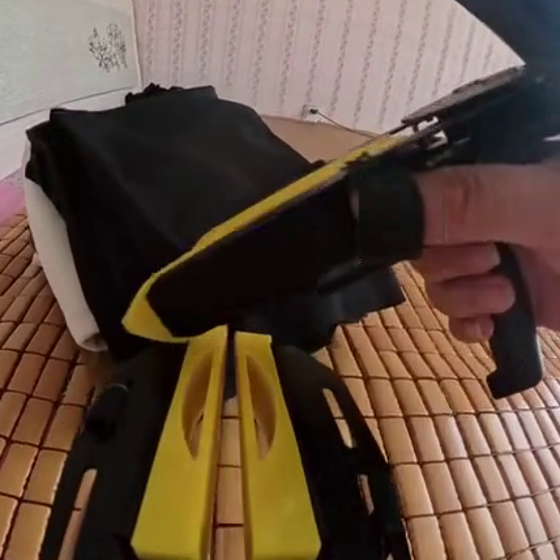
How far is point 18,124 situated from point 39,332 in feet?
2.303

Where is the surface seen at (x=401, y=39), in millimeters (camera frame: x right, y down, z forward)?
(697, -1345, 1780)

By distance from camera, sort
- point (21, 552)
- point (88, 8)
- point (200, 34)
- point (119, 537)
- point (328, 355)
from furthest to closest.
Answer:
1. point (200, 34)
2. point (88, 8)
3. point (328, 355)
4. point (21, 552)
5. point (119, 537)

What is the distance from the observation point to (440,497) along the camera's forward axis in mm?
229

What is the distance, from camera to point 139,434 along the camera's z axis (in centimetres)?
7.3

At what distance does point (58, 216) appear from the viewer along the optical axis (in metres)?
0.275

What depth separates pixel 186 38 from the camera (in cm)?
166.2

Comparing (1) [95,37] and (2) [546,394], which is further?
(1) [95,37]

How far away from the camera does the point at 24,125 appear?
720mm

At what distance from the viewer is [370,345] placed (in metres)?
0.367

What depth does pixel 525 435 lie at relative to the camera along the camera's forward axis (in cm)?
29.4

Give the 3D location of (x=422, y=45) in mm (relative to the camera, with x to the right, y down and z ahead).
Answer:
(825, -1340, 1798)

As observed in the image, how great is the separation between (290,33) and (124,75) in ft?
2.876

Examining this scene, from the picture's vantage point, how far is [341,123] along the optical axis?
2.003 meters

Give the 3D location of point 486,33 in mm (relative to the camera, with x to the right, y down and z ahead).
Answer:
(1255, -1496, 1760)

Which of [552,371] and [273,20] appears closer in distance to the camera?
[552,371]

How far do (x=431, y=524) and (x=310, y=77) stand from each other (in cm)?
207.9

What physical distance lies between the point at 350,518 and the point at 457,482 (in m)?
0.246

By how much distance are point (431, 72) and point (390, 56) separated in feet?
0.863

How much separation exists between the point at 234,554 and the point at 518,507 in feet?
0.751

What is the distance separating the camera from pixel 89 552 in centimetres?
4.8

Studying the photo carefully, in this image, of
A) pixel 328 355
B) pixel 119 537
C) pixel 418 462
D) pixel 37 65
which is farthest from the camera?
pixel 37 65

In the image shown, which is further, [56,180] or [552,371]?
[552,371]
